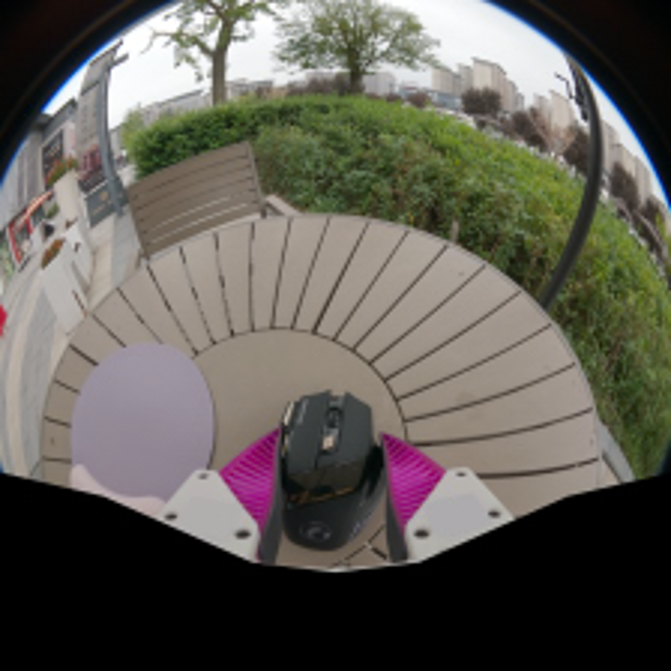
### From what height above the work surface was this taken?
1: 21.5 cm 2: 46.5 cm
1

